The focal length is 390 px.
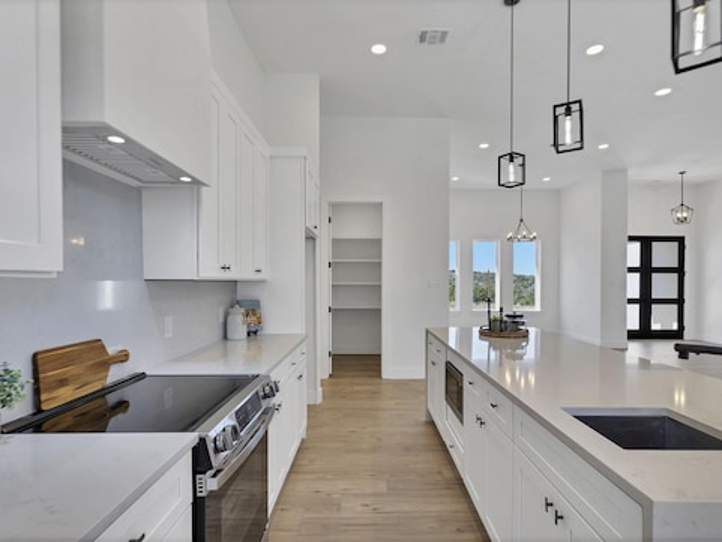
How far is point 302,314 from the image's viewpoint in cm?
333

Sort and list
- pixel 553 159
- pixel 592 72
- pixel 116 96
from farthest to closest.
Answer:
pixel 553 159 > pixel 592 72 > pixel 116 96

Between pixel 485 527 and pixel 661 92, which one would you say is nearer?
pixel 485 527

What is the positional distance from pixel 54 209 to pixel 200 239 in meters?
0.97

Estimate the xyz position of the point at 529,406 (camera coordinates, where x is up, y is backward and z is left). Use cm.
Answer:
(-49, -141, -61)

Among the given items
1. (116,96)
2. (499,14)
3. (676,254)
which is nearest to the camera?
(116,96)

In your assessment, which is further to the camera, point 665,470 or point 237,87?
point 237,87

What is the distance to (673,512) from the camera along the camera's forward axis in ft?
2.63

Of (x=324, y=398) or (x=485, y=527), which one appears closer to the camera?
(x=485, y=527)

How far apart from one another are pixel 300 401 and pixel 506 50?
3.65 m

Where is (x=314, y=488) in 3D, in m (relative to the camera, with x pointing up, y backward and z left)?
(-1.43, -2.59, 0.30)

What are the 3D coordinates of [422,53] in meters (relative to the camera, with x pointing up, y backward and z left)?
(2.12, -3.80, -0.60)

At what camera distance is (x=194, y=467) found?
1208 mm

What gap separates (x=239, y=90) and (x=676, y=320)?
33.0ft

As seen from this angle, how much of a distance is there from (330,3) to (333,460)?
3.55 meters

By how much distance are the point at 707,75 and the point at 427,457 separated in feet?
15.6

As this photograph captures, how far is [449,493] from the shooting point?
2515 mm

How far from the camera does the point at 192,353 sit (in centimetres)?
247

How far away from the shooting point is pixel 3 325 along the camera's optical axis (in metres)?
1.26

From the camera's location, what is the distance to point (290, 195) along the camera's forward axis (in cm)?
334

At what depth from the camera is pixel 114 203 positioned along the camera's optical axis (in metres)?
1.80

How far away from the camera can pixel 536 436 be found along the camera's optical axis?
4.50 feet

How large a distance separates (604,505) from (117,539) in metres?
1.14
